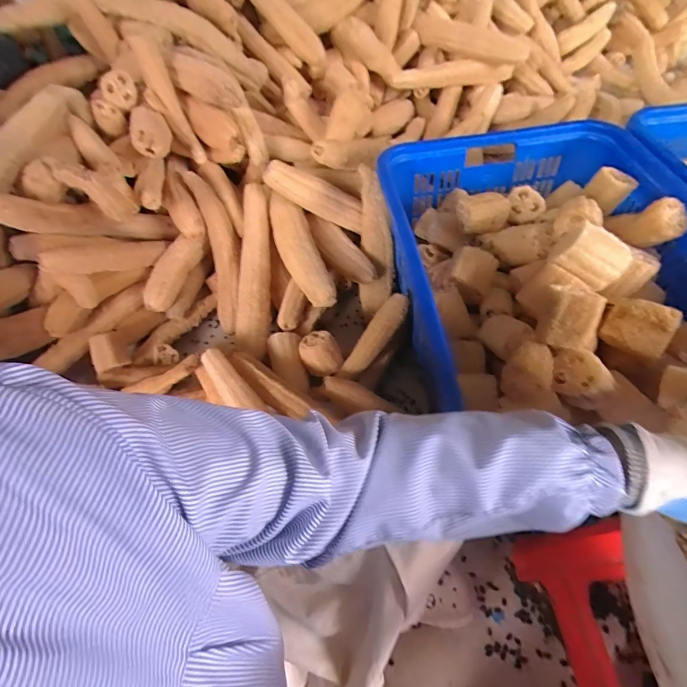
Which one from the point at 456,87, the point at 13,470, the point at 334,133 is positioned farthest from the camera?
the point at 456,87

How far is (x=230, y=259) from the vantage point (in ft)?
3.69

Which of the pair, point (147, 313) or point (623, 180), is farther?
point (147, 313)

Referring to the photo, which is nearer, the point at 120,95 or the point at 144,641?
the point at 144,641

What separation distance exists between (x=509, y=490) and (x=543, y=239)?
2.199 ft

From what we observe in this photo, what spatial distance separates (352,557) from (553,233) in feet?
2.38

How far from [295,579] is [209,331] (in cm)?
91.2

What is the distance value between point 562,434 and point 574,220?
2.044 feet

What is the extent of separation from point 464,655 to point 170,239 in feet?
4.00

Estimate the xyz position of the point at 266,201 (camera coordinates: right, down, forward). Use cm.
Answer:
(-21.0, -38.9, 107.0)

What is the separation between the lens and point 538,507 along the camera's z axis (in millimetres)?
295

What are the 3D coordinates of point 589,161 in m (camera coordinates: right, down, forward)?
(0.643, -0.475, 1.023)

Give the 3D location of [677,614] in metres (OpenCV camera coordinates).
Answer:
(0.257, 0.208, 0.301)

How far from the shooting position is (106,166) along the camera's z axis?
3.297 ft

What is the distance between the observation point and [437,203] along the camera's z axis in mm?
1098

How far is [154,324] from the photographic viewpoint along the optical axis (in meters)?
1.08

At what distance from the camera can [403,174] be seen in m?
0.99

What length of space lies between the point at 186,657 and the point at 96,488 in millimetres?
115

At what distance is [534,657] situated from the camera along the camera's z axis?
0.67m

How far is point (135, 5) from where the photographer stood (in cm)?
121.8

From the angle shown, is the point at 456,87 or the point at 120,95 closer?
the point at 120,95

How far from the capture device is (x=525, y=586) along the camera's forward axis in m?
0.72

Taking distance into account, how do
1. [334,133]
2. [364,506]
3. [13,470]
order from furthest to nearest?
[334,133]
[364,506]
[13,470]
